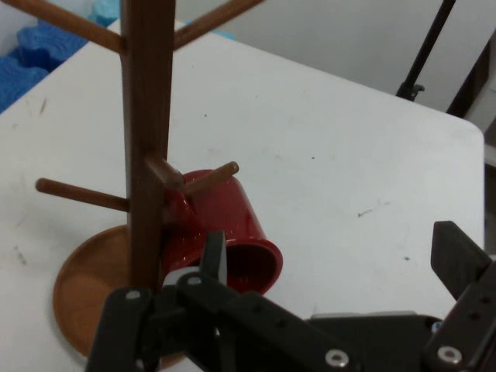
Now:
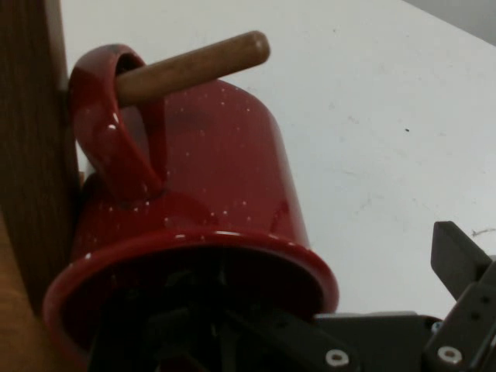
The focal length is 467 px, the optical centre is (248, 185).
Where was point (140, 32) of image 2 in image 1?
hidden
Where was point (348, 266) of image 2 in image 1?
[288, 256]
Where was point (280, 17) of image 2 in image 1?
[221, 100]
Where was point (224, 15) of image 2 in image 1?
[184, 107]
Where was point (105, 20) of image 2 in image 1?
[111, 126]
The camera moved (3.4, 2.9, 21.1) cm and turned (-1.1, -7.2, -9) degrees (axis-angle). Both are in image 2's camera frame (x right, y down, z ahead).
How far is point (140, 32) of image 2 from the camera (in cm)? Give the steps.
Same point in image 1: hidden, so can't triangulate
Depth ≈ 37.6 cm
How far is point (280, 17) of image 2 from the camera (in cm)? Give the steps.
Same point in image 1: (221, 100)
Lens distortion: small
Corrected for the turn = (221, 100) rotated by (1.1, 7.2, 9) degrees = (294, 92)
Disparity in y = 92 − 17 = 75 px
Pixels from centre = 92 − 185 = -93 px
Depth = (focal length × move down − pixels from centre × move ahead) / disparity = (467 × 2.9 − (-93) × 21.1) / 75 = (1354.3 − (-1962.3)) / 75 = 3316.6 / 75 = 44.2 cm
